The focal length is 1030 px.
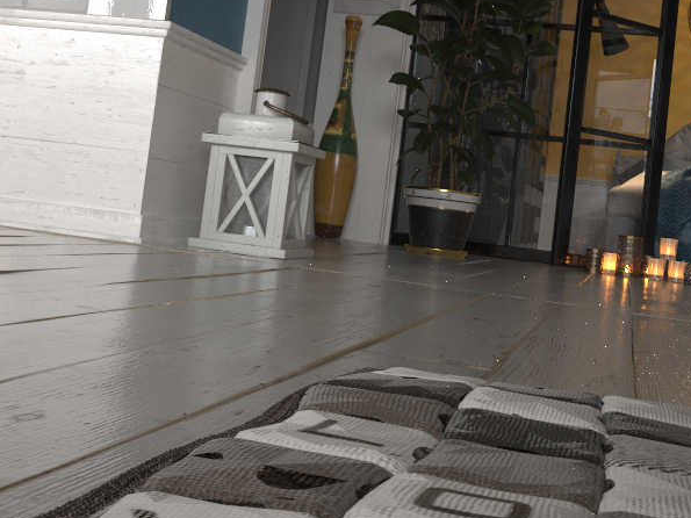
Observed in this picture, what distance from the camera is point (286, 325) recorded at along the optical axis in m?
1.32

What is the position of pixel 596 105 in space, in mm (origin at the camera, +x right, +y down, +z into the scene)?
(1190, -727, 4797)

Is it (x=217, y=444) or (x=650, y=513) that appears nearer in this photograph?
(x=650, y=513)

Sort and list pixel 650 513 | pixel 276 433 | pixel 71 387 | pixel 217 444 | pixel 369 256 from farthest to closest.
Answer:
pixel 369 256 → pixel 71 387 → pixel 276 433 → pixel 217 444 → pixel 650 513

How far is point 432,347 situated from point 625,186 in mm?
3869

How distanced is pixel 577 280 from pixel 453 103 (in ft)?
3.78

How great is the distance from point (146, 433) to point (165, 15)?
7.10 ft

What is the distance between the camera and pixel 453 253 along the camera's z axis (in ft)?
15.1

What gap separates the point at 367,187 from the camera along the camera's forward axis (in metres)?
5.29

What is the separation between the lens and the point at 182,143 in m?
2.93

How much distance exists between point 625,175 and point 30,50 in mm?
3075

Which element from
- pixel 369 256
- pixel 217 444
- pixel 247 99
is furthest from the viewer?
pixel 369 256

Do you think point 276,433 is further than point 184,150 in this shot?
No

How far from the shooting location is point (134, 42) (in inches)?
108

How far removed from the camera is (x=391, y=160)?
5325mm

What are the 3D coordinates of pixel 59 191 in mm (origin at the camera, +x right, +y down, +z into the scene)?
(-774, -186, 2803)

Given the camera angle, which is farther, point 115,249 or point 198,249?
point 198,249

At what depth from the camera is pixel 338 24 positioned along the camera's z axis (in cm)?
532

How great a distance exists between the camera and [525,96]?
5212mm

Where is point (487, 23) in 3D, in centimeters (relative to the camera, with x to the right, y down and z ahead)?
(74, -123, 526)

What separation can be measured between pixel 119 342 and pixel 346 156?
402cm

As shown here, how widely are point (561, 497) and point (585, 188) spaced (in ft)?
14.5

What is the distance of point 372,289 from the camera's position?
2131 millimetres
